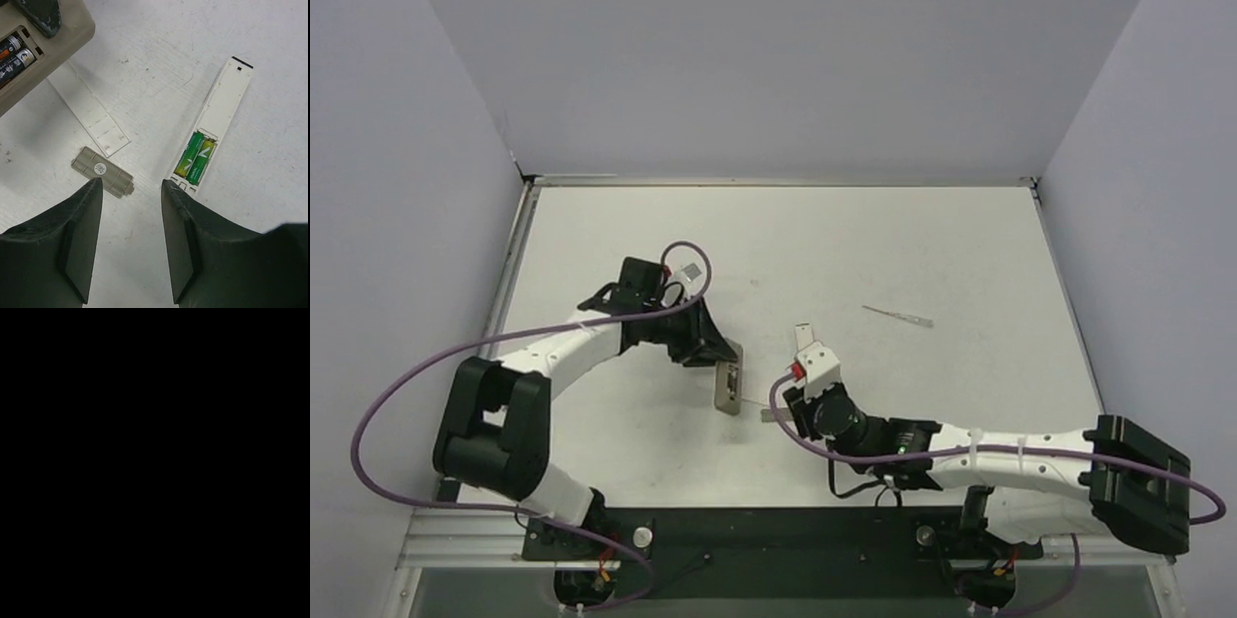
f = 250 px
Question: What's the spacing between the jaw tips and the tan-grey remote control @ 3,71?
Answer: Approximately 10.4 centimetres.

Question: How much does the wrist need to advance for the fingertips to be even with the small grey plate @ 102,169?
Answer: Estimated 5.8 centimetres.

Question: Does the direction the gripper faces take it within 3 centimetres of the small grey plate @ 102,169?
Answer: nope

